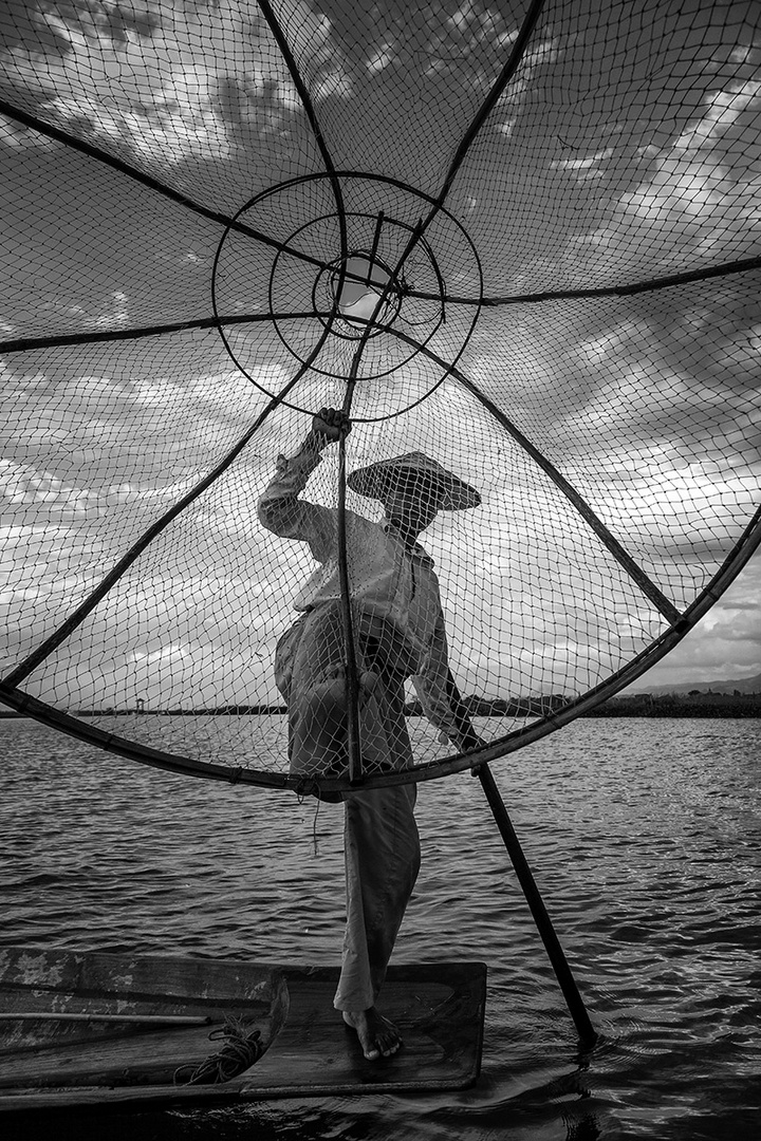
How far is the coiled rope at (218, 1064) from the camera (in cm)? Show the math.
Opposite edges: (175, 1085), (240, 1020)
Physical size: about 32.9 cm
Size in the image = sqrt((240 - 175)^2 + (1085 - 1020)^2) = 92 px
Focal length: about 790 px
Distance = focal length * physical size / size in the image = 790 * 32.9 / 92 = 282.5 cm
